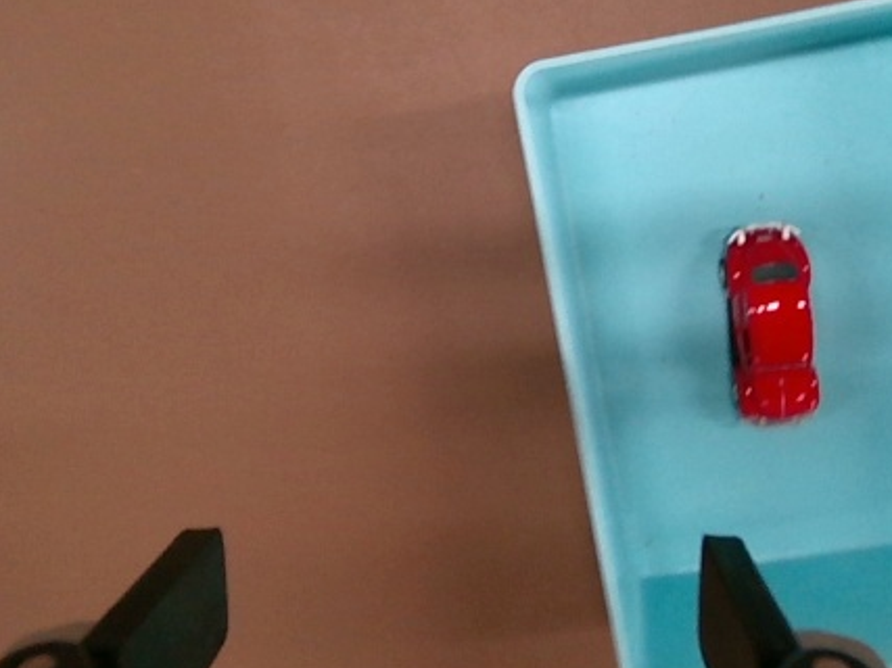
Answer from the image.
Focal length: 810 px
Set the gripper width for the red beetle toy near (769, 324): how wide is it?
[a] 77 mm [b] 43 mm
b

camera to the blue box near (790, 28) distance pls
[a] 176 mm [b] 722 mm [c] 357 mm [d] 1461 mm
c

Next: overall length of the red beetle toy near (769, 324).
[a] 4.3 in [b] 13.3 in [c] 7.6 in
a

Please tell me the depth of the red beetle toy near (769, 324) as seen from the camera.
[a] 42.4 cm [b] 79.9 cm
a

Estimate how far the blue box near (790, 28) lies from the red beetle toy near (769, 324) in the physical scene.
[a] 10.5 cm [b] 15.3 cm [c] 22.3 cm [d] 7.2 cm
b

